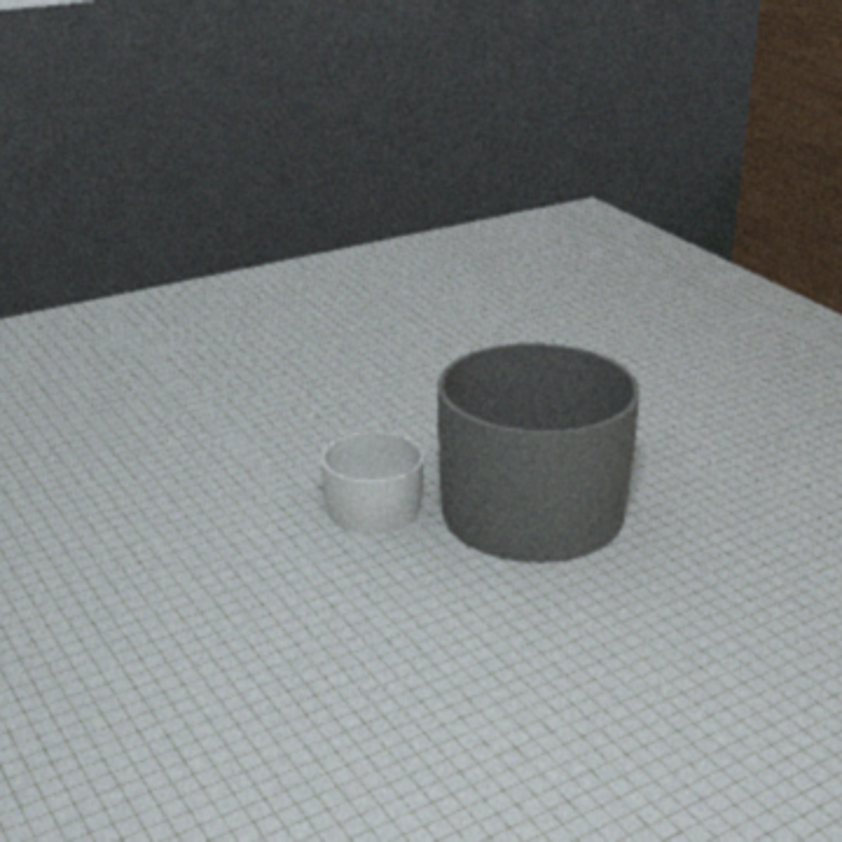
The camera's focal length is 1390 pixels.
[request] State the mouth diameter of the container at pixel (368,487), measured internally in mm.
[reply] 49 millimetres
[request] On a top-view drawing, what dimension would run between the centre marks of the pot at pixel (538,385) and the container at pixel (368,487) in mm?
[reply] 83 millimetres
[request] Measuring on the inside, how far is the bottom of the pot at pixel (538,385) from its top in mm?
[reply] 66 millimetres
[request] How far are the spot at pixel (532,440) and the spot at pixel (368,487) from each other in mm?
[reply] 92 millimetres
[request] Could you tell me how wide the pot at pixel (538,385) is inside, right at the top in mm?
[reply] 95 millimetres
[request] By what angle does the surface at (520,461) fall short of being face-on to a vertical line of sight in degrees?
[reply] 89 degrees
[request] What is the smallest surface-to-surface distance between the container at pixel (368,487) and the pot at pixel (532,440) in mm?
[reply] 8 millimetres
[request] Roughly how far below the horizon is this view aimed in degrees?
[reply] 28 degrees
